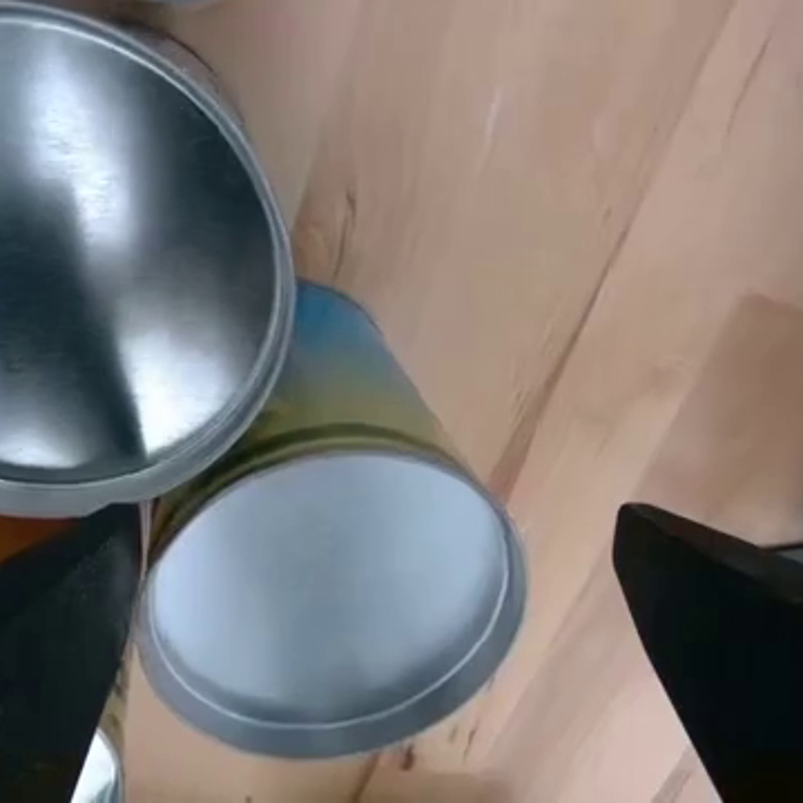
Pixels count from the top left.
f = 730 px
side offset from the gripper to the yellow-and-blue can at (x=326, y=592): 1 cm left
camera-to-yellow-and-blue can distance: 11 cm
